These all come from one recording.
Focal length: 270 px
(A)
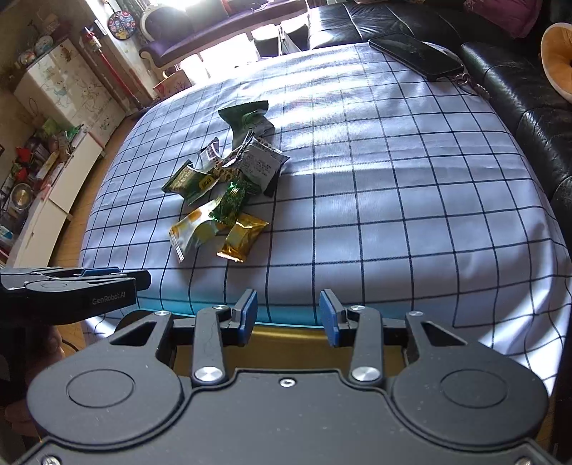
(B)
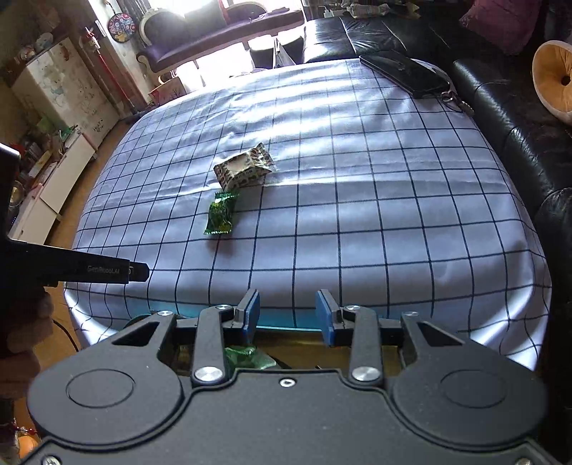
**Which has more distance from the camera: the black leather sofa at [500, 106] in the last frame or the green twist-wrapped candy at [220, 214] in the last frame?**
the black leather sofa

